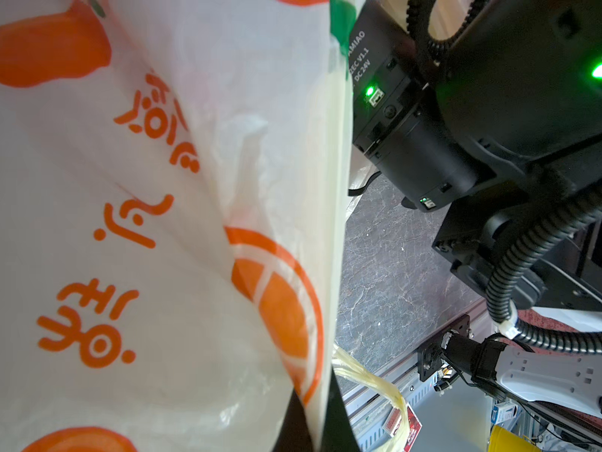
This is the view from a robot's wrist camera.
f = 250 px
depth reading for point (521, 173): 0.086 meters
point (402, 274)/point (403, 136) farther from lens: Point (402, 274)
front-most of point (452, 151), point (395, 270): Point (452, 151)
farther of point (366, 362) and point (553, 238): Point (366, 362)
